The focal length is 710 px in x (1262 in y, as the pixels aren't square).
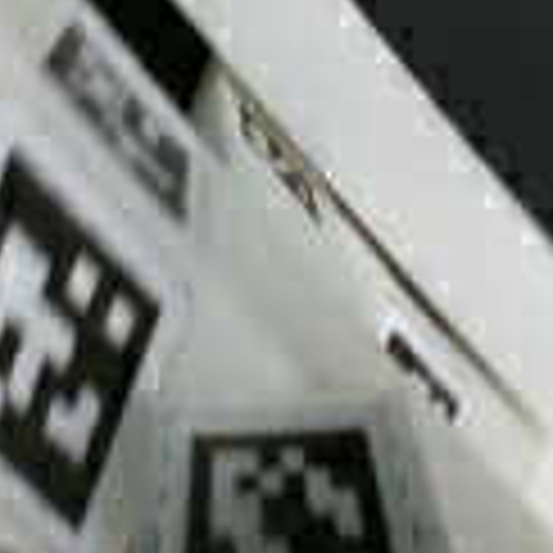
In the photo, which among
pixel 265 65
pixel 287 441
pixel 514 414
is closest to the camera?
pixel 287 441

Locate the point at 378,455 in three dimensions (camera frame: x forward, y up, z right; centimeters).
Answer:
(7.5, -1.0, 1.1)

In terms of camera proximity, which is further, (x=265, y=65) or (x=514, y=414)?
(x=514, y=414)

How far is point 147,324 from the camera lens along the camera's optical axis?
0.09m

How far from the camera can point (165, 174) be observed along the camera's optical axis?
9.4 cm

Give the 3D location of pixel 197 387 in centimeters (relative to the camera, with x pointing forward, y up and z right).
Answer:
(8.8, -0.8, -1.0)

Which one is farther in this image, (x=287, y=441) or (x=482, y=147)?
(x=482, y=147)

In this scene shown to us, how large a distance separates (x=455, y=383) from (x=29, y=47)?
0.12 meters

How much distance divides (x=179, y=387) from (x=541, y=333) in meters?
0.11

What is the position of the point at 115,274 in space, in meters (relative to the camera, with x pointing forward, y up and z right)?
(0.084, 0.000, -0.019)

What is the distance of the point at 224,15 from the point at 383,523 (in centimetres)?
9.4

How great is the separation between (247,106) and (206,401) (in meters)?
0.07

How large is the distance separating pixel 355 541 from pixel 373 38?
3.78 inches

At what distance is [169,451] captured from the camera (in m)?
0.08

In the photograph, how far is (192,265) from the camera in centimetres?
8.5

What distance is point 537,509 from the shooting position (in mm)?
178

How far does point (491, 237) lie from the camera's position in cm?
16.3

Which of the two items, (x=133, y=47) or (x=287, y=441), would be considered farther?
(x=133, y=47)

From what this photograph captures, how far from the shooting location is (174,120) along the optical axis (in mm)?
110

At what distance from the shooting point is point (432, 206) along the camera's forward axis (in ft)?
0.53

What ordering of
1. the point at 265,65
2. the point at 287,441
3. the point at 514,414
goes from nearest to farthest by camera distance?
the point at 287,441 → the point at 265,65 → the point at 514,414

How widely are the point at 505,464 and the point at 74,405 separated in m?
0.12

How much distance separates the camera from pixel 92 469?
8.8cm
